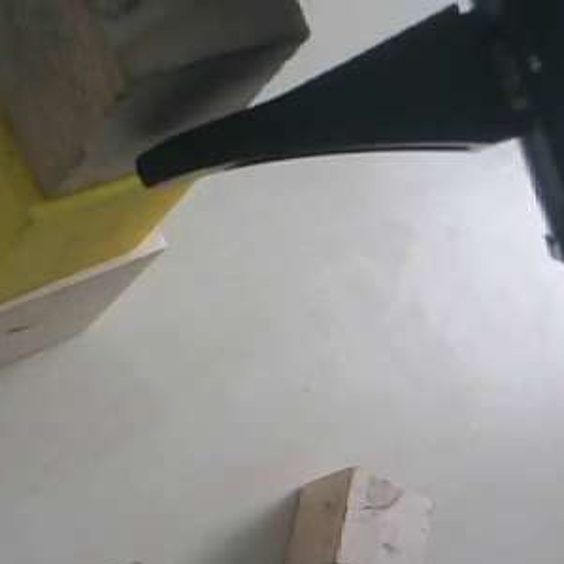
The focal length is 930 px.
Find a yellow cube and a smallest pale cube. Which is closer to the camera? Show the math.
Yellow cube: at (4, 240), depth ≈ 22.3 cm
Smallest pale cube: at (361, 529), depth ≈ 35.0 cm
Comparison: 22.3 < 35.0
Closer to the camera: yellow cube
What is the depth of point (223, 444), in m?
0.378
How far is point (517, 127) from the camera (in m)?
0.180
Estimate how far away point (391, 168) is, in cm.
46.6
